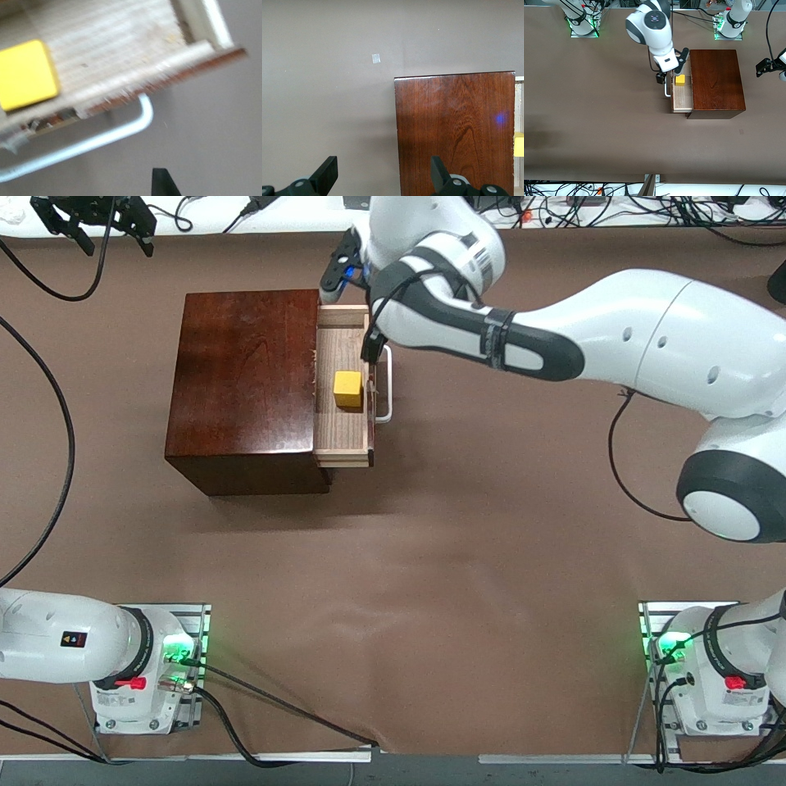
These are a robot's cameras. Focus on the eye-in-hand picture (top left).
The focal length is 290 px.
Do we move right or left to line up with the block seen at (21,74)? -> Left, that's it.
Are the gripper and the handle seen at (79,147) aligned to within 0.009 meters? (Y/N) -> N.
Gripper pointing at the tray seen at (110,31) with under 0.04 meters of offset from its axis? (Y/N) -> N.
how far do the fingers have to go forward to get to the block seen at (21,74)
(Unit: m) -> 0.082 meters along the approach axis.
